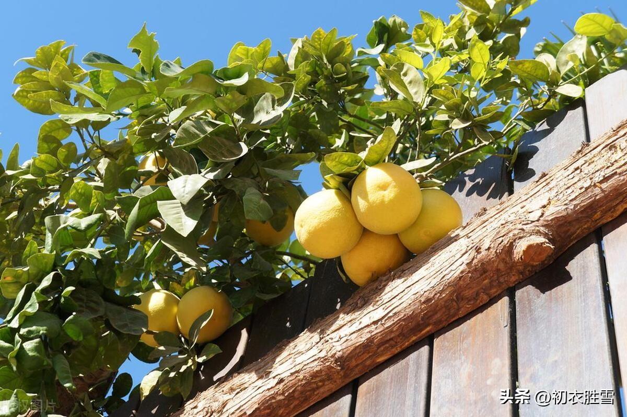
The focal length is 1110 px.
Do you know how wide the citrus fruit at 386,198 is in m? About 0.10 meters.
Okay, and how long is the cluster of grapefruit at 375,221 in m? It measures roughly 0.24 meters.
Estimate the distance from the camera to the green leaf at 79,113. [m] Around 1.81 meters.
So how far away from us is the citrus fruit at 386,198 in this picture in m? I'd estimate 1.58 meters.
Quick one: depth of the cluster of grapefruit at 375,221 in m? The depth is 1.60 meters.
